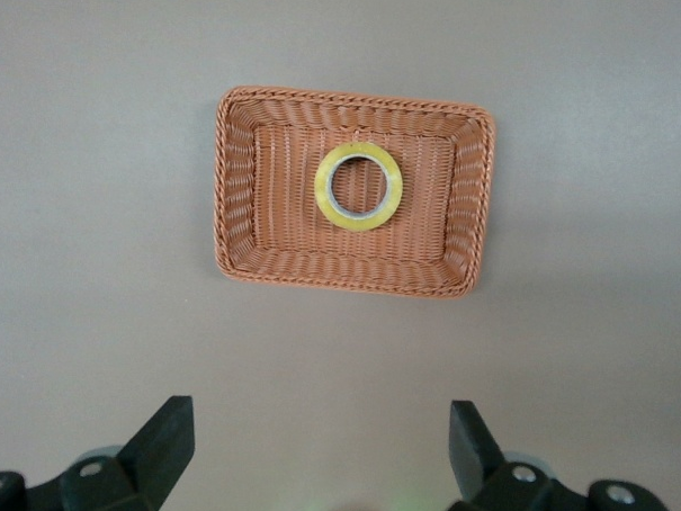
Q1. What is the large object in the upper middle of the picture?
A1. a brown wicker basket

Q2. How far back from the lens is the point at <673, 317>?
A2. About 62.4 cm from the camera.

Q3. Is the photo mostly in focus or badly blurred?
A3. mostly in focus

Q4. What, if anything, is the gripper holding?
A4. nothing

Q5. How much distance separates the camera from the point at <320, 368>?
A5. 66.3 cm or so.

